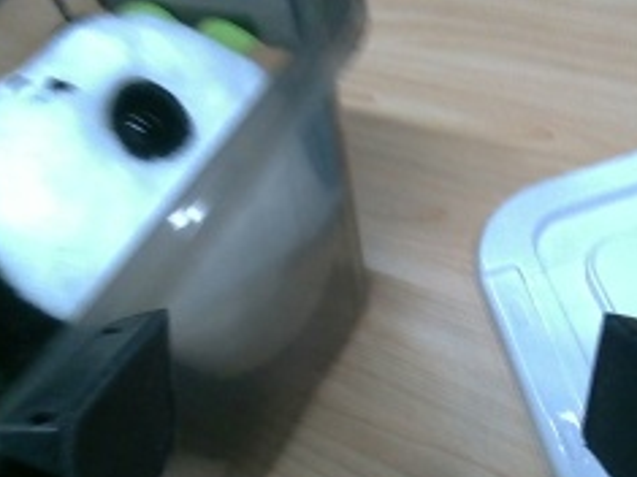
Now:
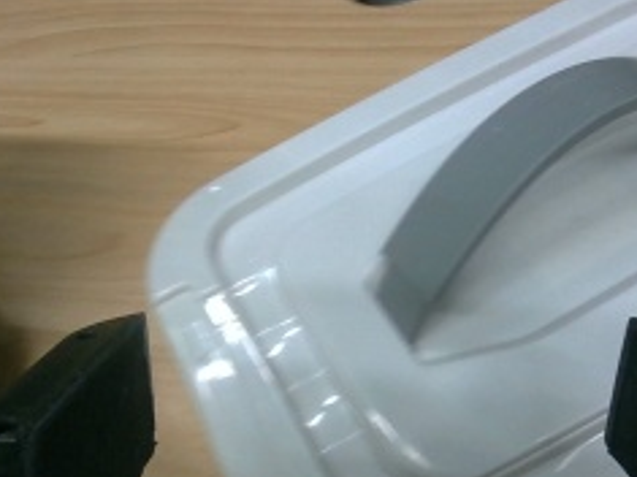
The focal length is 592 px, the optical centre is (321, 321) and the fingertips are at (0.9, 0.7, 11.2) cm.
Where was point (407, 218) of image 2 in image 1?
out of view
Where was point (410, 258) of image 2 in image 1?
out of view
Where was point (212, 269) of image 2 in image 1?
[535, 258]
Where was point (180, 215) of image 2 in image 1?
[509, 207]
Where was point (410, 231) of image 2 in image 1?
out of view
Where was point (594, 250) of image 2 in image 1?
out of view
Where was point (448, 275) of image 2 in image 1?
out of view
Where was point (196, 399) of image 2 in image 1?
[512, 353]
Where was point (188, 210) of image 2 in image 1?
[516, 204]
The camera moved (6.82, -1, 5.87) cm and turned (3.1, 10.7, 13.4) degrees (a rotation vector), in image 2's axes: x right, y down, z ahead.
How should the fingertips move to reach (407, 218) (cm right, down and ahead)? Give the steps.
Same point in image 1: out of view, so can't triangulate
Estimated depth ~ 16.1 cm
Right of the camera = (x - centre x) * depth / focal length = (407 - 321) * 16.1 / 592 = 2.3 cm
Down from the camera = (y - centre y) * depth / focal length = (218 - 321) * 16.1 / 592 = -2.8 cm
From the fingertips = (right, down, depth) - fingertips = (2.3, -2.8, 16.1) - (0.9, 0.7, 11.2) = (1.4, -3.5, 4.9) cm
Between the fingers? no
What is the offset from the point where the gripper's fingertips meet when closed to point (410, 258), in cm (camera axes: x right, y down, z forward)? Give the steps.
Same point in image 1: out of view, so can't triangulate
Estimated depth ~ 15.8 cm
Right of the camera = (x - centre x) * depth / focal length = (410 - 321) * 15.8 / 592 = 2.4 cm
Down from the camera = (y - centre y) * depth / focal length = (258 - 321) * 15.8 / 592 = -1.7 cm
From the fingertips = (right, down, depth) - fingertips = (2.4, -1.7, 15.8) - (0.9, 0.7, 11.2) = (1.5, -2.4, 4.6) cm
Between the fingers? no
